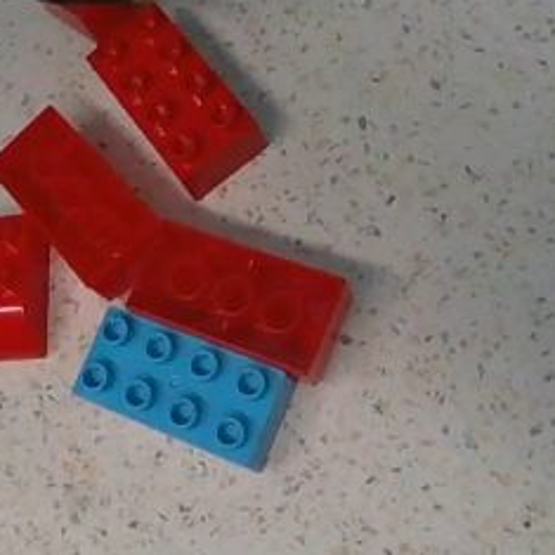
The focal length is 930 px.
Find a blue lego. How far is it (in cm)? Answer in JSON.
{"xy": [216, 400], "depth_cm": 28.3}
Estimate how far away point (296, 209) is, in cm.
31.0
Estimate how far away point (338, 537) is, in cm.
28.2
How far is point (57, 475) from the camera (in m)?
0.315
